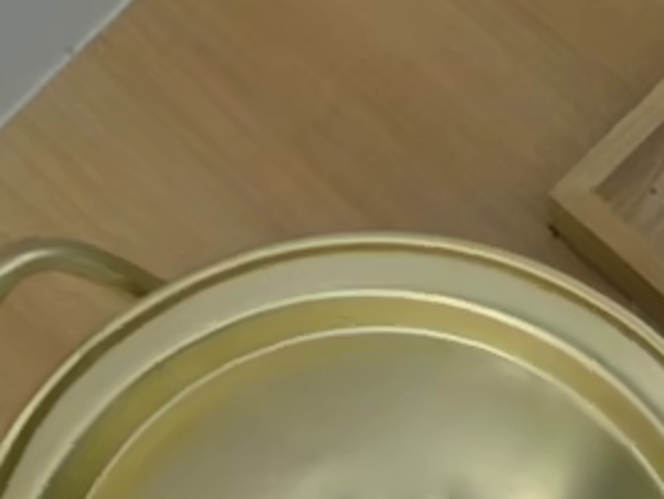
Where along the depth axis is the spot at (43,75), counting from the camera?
about 31.9 cm
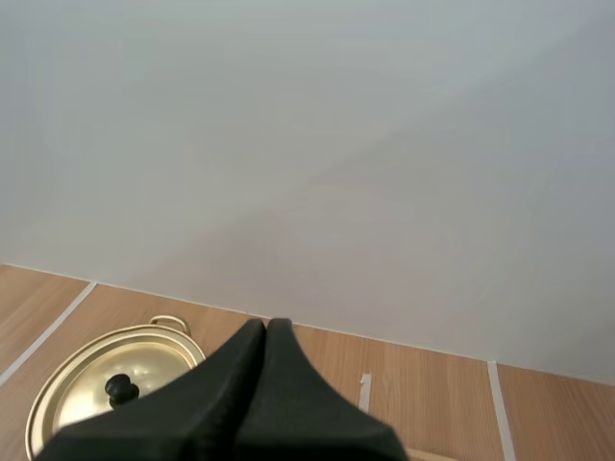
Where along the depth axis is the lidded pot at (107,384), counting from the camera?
about 35.5 cm
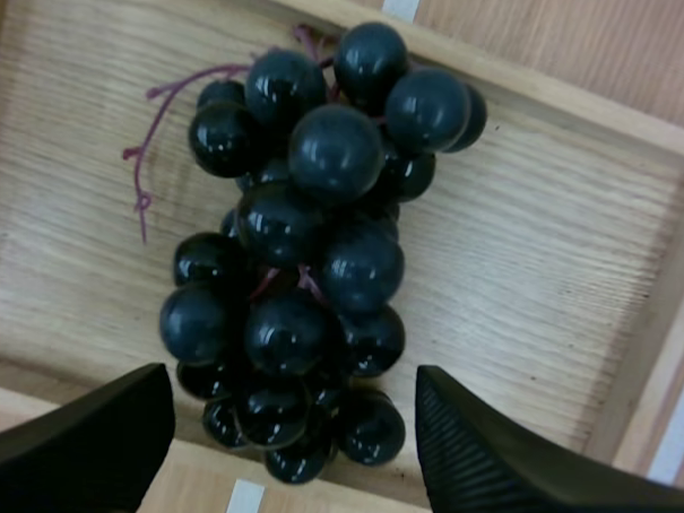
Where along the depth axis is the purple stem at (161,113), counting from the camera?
about 14.6 cm
